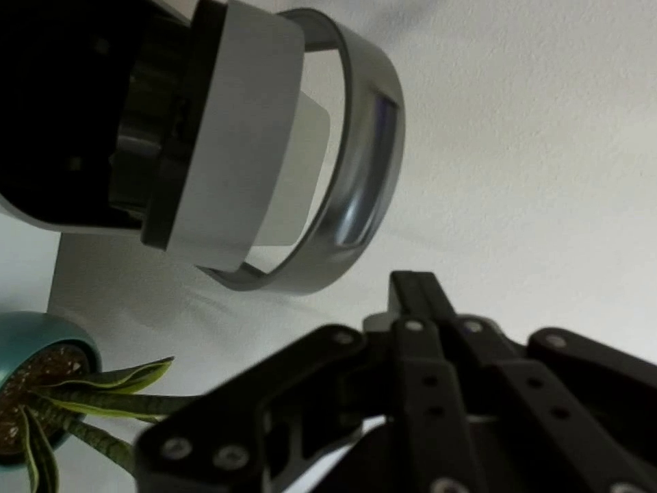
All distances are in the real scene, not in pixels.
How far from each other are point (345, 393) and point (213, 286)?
0.682 metres

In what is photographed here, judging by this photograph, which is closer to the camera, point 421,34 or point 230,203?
point 230,203

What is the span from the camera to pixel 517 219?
0.638m

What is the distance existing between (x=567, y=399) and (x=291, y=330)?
663mm

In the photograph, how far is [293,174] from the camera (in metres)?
0.384

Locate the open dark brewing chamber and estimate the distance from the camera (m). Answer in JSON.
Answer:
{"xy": [53, 116], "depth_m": 0.196}

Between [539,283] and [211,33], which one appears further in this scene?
[539,283]

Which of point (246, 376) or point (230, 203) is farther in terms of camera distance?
point (230, 203)

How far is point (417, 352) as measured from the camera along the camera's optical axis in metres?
0.114

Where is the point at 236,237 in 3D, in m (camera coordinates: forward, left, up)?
(0.179, 0.033, 0.003)

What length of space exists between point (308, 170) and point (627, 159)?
0.418m

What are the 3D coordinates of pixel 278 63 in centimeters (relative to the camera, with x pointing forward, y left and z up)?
(16.5, 1.7, 6.0)

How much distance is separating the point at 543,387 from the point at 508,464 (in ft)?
0.061

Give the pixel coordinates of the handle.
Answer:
(361,164)

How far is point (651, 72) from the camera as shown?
0.585 m

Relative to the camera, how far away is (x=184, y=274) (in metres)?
0.793

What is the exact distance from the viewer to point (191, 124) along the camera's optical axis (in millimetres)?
157

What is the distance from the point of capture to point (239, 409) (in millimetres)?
94

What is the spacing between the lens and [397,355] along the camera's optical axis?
110 mm
